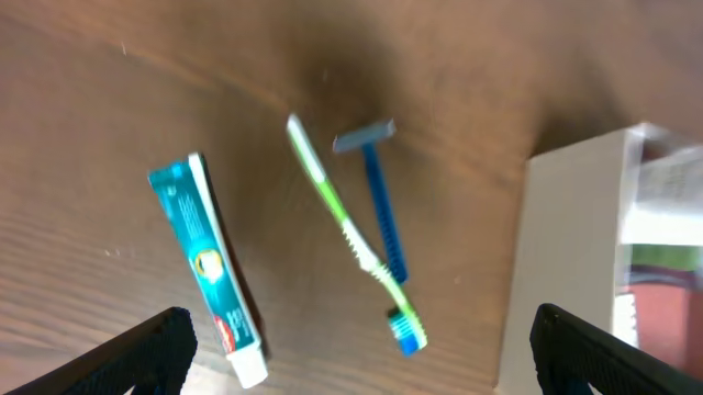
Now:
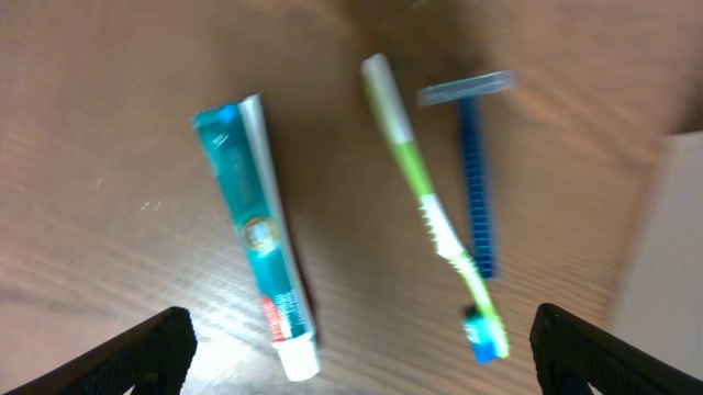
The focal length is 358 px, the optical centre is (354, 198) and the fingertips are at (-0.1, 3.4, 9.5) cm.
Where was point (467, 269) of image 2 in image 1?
[385, 277]
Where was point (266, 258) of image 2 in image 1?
[215, 283]
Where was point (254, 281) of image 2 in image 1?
[205, 304]
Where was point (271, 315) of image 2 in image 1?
[222, 332]
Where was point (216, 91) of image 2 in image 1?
[167, 154]
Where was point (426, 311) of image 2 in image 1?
[357, 316]
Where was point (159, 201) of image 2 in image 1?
[119, 249]
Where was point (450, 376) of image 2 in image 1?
[385, 372]
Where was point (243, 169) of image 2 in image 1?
[190, 212]
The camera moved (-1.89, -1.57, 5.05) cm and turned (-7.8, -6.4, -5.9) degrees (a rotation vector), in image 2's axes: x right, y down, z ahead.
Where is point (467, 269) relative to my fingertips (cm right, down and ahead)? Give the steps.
Match in image 1: (385, 277)
Lens distortion: small
Without the rotation = (385, 277) rotated by (7.8, 6.4, 5.9) degrees = (419, 233)
Shift in x = 419 − 467 = -48 px
Pixels from centre = 419 − 354 = 65 px
Depth = (focal length × move right − pixels from centre × move ahead) / shift = (358 × (-1.89) − 65 × 5.05) / (-48) = (-676.62 − 328.25) / (-48) = -1004.87 / (-48) = 20.9 cm
Right of the camera = (x − centre x) × depth / focal length = (467 − 354) × 20.9 / 358 = 6.6 cm
Down from the camera = (y − centre y) × depth / focal length = (269 − 198) × 20.9 / 358 = 4.1 cm
Offset = (right, down, depth) − fingertips = (6.6, 4.1, 20.9) − (-0.1, 3.4, 9.5) = (6.7, 0.7, 11.4) cm
Between the fingers? no
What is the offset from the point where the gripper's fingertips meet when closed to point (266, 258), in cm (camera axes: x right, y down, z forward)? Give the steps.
Match in image 1: (215, 283)
Lens distortion: small
Without the rotation = (215, 283) rotated by (7.8, 6.4, 5.9) degrees = (256, 219)
Shift in y = 219 − 258 = -39 px
Pixels from centre = 219 − 198 = 21 px
Depth = (focal length × move down − pixels from centre × move ahead) / shift = (358 × (-1.57) − 21 × 5.05) / (-39) = (-562.06 − 106.05) / (-39) = -668.11 / (-39) = 17.1 cm
Right of the camera = (x − centre x) × depth / focal length = (266 − 354) × 17.1 / 358 = -4.2 cm
Down from the camera = (y − centre y) × depth / focal length = (258 − 198) × 17.1 / 358 = 2.9 cm
Offset = (right, down, depth) − fingertips = (-4.2, 2.9, 17.1) − (-0.1, 3.4, 9.5) = (-4.1, -0.5, 7.6) cm
Between the fingers? no
